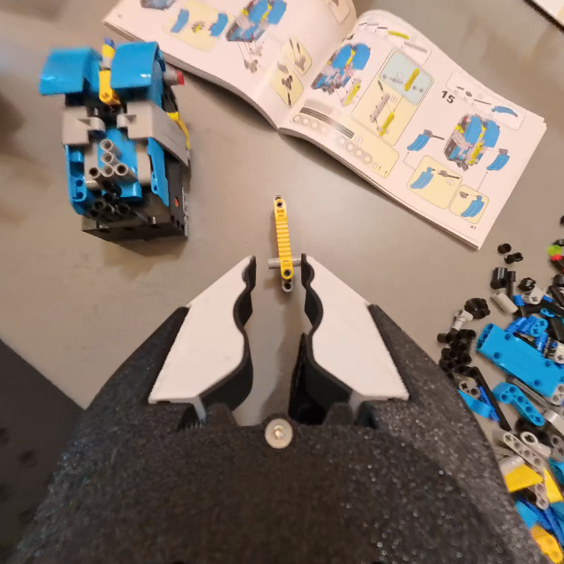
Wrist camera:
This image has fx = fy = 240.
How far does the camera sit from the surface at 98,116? 144 millimetres
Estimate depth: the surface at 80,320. 175 millimetres
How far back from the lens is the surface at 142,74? 138 millimetres
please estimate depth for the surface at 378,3 213 millimetres
